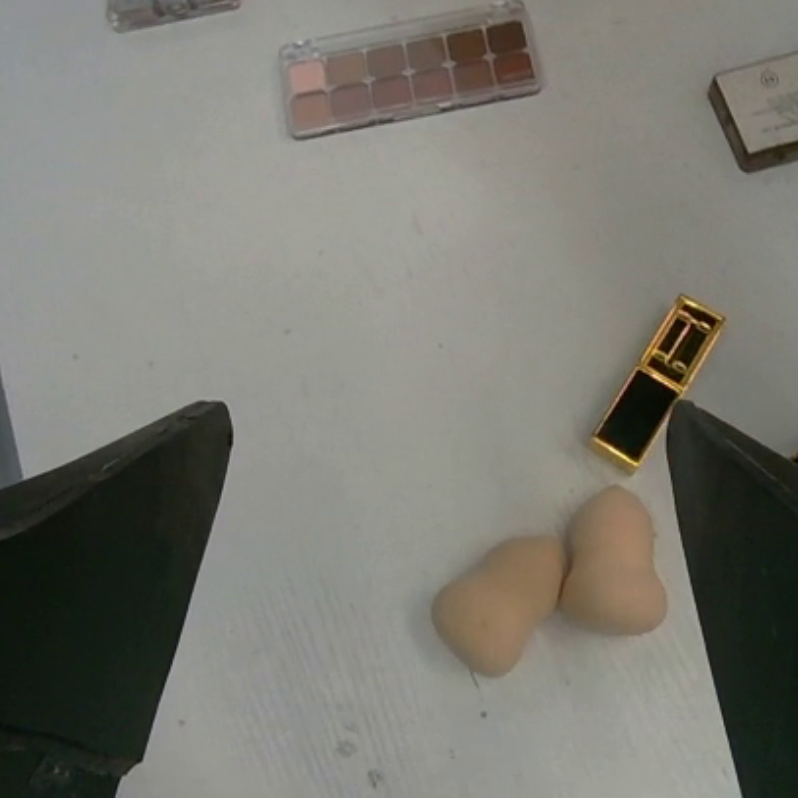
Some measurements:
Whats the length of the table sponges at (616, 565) 5.5 cm
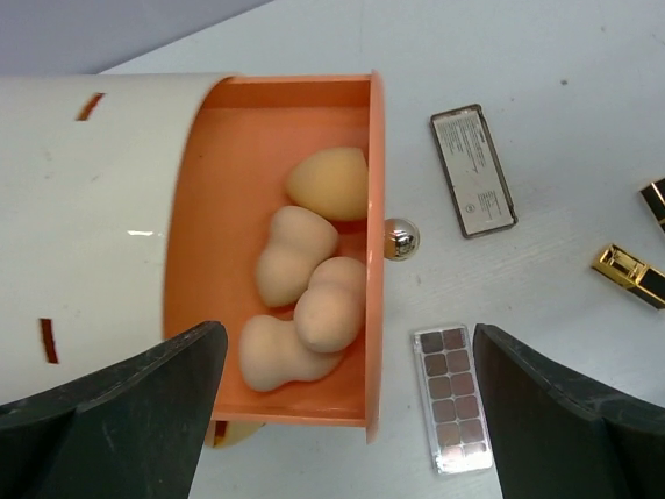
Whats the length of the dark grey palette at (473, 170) 13.0 cm
